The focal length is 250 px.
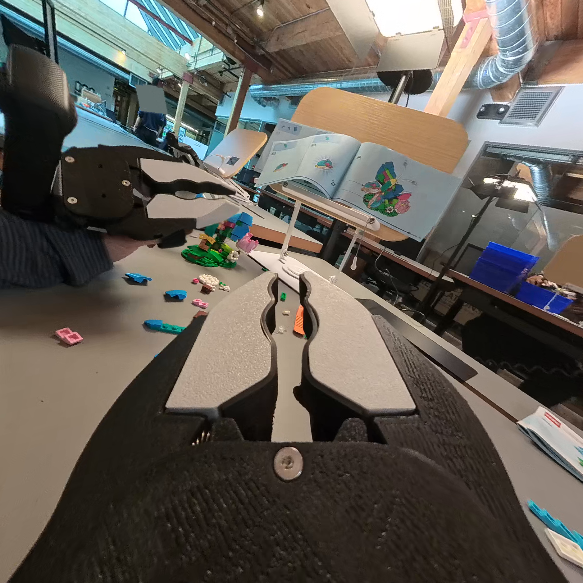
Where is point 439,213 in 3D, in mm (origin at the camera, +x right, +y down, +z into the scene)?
(254, -133, 428)

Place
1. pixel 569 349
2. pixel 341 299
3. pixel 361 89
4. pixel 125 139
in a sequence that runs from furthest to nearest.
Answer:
pixel 361 89 → pixel 125 139 → pixel 569 349 → pixel 341 299

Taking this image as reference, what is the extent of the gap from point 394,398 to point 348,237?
222.1cm

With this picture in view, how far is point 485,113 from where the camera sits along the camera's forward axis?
3200 millimetres

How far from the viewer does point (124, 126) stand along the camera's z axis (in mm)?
4376

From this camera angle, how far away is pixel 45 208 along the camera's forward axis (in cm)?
19.2

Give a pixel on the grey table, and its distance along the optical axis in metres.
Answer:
[57, 394], 0.146 metres

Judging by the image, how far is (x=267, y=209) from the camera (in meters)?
3.22

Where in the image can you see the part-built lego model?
(218, 246)

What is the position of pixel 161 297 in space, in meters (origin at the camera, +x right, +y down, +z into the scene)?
(-0.145, 0.007, 0.276)

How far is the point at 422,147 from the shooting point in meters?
0.45

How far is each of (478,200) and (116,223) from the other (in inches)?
169.56

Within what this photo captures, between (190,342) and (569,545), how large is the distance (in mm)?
316

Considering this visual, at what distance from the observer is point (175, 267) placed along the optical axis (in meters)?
0.35

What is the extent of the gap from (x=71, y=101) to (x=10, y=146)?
0.04 metres

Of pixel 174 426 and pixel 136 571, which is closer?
pixel 136 571

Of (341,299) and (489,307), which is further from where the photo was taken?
(489,307)

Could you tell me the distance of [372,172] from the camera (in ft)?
1.50

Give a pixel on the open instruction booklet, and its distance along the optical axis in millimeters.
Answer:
(347, 178), 474 millimeters

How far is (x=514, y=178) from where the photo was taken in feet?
4.27
